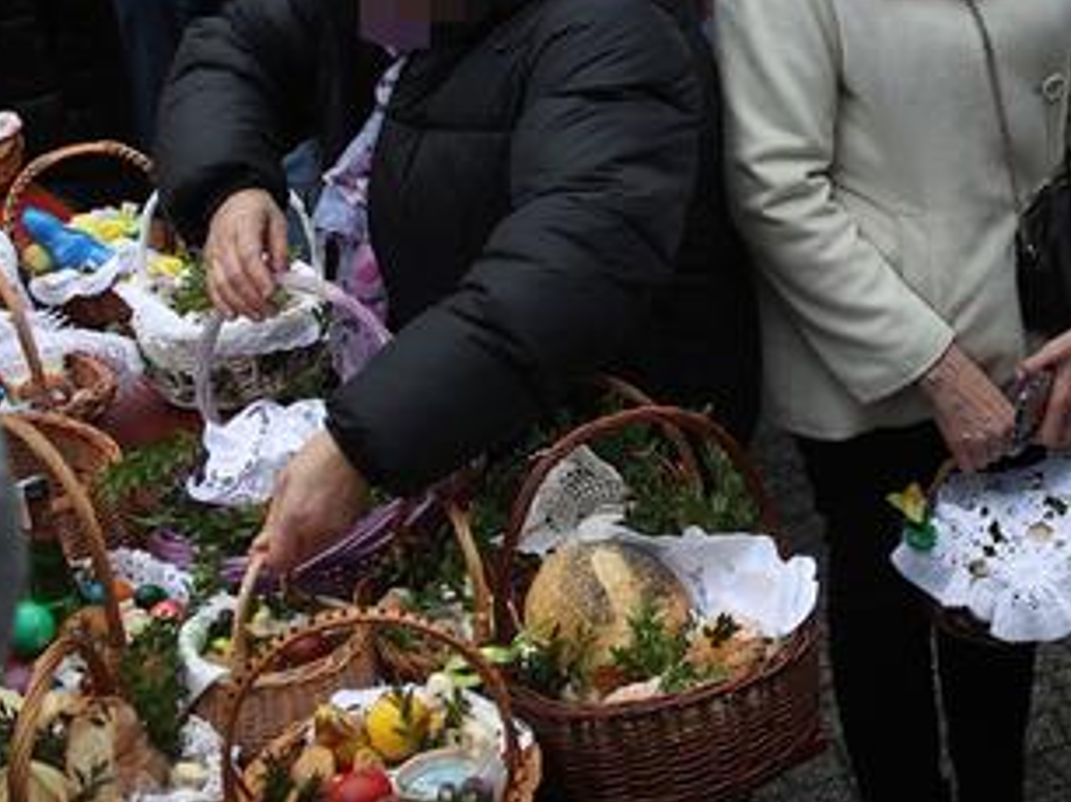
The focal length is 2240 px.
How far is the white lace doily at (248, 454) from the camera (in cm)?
294.1
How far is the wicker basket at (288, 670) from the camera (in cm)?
243.2
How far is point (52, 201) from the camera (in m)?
3.80
